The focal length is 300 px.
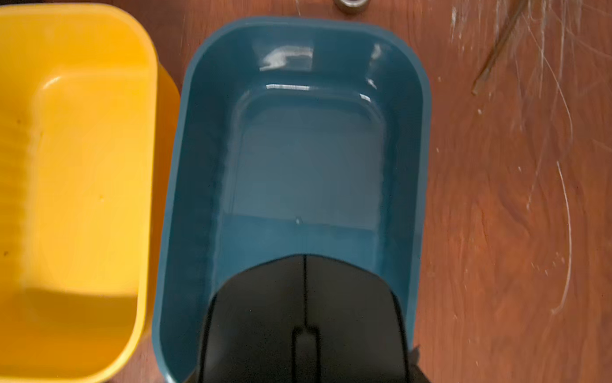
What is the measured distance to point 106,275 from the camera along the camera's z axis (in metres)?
0.254

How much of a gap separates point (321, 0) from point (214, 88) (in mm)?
127

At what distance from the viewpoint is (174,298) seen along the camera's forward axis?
0.199 metres

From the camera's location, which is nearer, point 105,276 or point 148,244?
point 148,244

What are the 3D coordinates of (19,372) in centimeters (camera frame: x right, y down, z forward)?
(-19.4, 11.5, 19.6)

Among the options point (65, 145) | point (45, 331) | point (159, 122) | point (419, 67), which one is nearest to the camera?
point (419, 67)

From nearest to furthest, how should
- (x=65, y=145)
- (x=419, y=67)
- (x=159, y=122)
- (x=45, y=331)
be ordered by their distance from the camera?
(x=419, y=67), (x=159, y=122), (x=45, y=331), (x=65, y=145)

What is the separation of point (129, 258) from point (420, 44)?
303 millimetres

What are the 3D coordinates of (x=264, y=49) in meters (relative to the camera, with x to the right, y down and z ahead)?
(-0.031, -0.098, 0.232)

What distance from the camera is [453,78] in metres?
0.259

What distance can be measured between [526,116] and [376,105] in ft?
0.418

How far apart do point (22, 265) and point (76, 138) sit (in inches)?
4.40

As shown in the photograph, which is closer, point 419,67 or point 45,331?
point 419,67

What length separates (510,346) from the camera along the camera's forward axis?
0.227 metres

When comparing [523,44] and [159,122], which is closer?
[159,122]

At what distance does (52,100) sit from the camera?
27.8 centimetres

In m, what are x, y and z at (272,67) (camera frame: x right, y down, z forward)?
(-0.027, -0.092, 0.248)

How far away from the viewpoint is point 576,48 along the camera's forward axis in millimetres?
256

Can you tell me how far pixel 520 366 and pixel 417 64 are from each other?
0.232m

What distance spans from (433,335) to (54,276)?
32.5 centimetres

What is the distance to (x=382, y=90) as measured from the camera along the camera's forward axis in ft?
0.786

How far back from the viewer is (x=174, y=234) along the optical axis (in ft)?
0.655

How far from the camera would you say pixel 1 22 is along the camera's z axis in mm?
234
